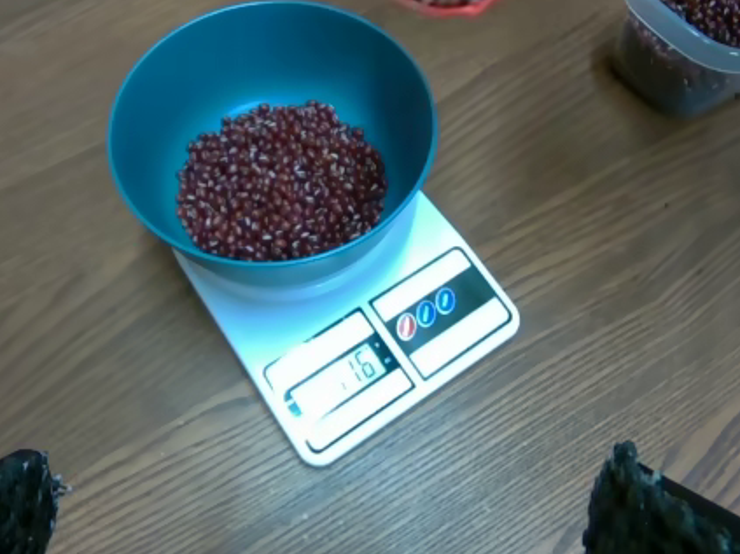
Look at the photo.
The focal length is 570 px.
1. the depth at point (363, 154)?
13.7 in
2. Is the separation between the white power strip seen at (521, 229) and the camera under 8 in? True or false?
No white power strip in view, so I can't say.
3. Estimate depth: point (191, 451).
12.4 in
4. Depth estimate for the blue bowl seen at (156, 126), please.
12.5 in
